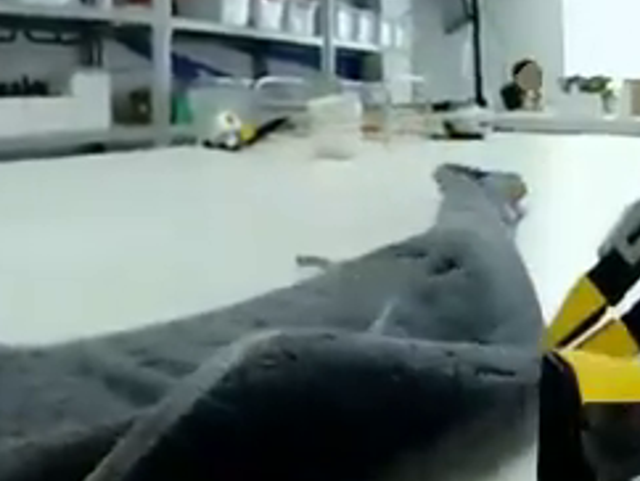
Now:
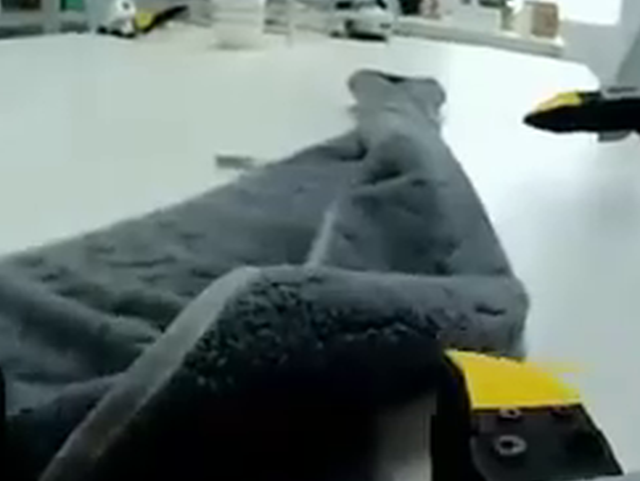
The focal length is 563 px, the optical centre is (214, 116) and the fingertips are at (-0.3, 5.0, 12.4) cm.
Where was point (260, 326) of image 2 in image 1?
[271, 367]
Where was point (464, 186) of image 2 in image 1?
[519, 274]
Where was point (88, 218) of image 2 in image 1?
[175, 309]
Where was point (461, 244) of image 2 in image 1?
[504, 323]
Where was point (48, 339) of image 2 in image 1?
[123, 395]
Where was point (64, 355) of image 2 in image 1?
[134, 406]
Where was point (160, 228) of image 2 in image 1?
[236, 316]
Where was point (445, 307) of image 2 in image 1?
[442, 365]
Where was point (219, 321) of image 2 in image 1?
[238, 362]
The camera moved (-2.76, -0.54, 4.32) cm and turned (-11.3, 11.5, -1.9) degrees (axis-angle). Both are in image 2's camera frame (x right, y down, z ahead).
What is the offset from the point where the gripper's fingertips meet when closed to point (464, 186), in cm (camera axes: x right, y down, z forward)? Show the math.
Match in image 1: (519, 274)
Lens distortion: too large to triangulate
Depth ~ 30.4 cm
Right of the camera ~ 14.5 cm
Down from the camera ~ 4.1 cm
From the fingertips = (right, down, depth) - fingertips = (14.5, 4.1, 30.4) - (-0.3, 5.0, 12.4) = (14.8, -0.9, 18.0) cm
If I closed now, would that point be between the fingertips? no
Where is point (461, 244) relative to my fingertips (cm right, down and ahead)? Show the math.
Match in image 1: (504, 323)
Lens distortion: too large to triangulate
Depth ~ 25.8 cm
Right of the camera ~ 12.4 cm
Down from the camera ~ 6.4 cm
From the fingertips = (right, down, depth) - fingertips = (12.4, 6.4, 25.8) - (-0.3, 5.0, 12.4) = (12.7, 1.4, 13.4) cm
If I closed now, would that point be between the fingertips? no
